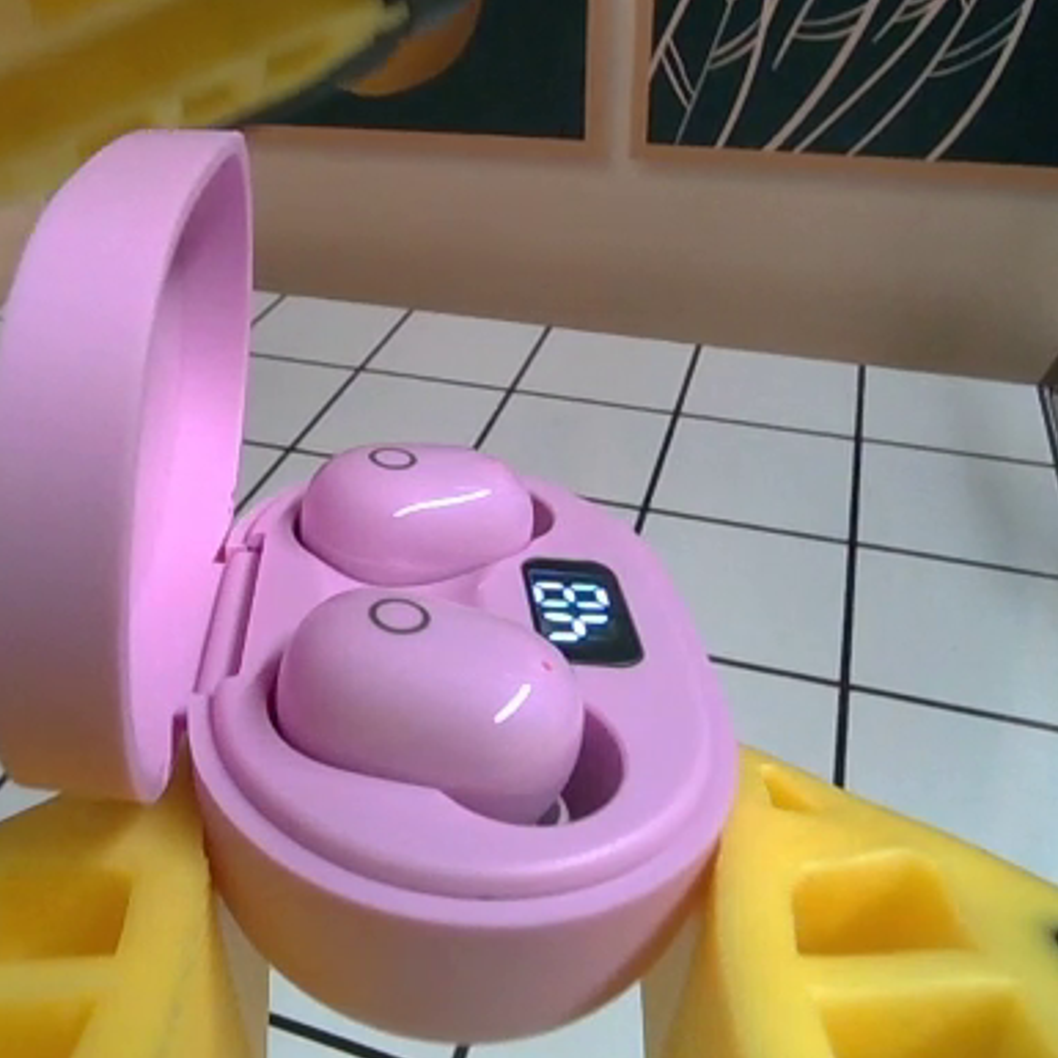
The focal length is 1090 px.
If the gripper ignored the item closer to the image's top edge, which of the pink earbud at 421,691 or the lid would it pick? The pink earbud.
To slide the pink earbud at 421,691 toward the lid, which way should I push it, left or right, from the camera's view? Left.
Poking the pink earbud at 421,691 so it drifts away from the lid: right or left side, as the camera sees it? Left.
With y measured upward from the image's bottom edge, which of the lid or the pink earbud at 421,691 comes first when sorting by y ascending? The pink earbud.
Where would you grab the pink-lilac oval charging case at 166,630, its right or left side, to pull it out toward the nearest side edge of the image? Left.
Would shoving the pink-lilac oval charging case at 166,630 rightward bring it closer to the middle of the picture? Yes.
